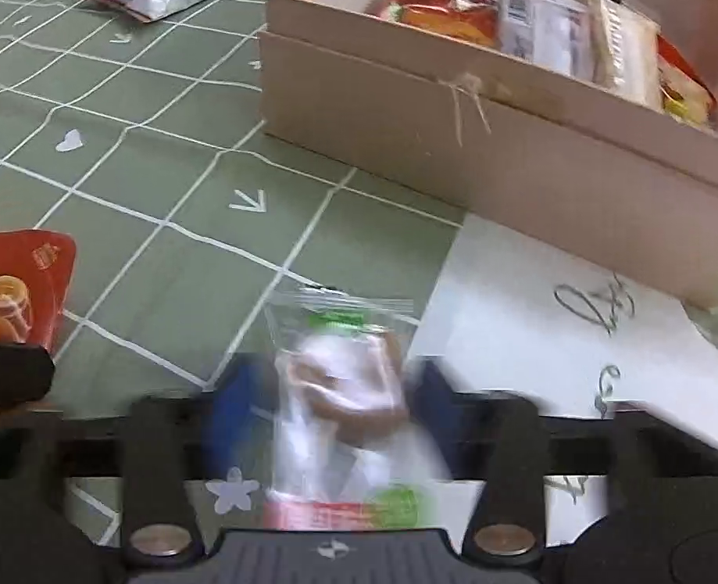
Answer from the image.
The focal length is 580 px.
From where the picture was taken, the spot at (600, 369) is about 17.5 centimeters away.
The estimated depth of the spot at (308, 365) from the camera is 14.0 centimeters.
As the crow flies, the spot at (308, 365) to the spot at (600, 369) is 9.6 centimeters.
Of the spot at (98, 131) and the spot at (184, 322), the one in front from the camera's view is the spot at (184, 322).
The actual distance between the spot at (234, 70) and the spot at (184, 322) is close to 15.5 centimeters.
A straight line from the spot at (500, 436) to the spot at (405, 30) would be 14.3 centimeters long.
